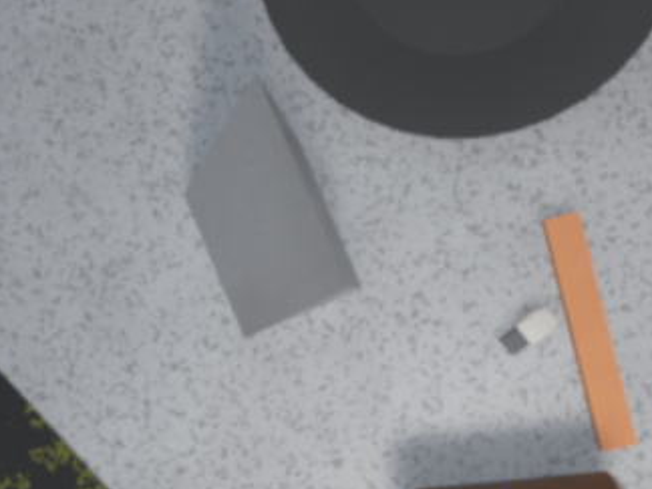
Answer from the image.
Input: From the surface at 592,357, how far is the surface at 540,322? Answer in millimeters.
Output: 35 mm
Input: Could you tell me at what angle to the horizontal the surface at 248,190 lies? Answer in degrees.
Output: 61 deg
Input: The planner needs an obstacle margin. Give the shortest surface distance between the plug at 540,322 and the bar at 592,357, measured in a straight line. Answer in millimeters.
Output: 6 mm
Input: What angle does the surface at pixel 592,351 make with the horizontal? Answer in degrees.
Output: 0 deg
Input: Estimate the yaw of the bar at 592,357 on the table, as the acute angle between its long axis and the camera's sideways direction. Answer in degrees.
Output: 76 deg
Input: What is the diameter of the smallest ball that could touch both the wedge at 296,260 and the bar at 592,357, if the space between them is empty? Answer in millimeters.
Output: 109 mm
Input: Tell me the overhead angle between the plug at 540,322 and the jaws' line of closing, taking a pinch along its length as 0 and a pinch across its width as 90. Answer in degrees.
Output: 35 deg
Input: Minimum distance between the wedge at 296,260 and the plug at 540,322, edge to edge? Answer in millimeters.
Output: 84 mm
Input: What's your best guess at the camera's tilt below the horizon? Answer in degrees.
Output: 84 deg
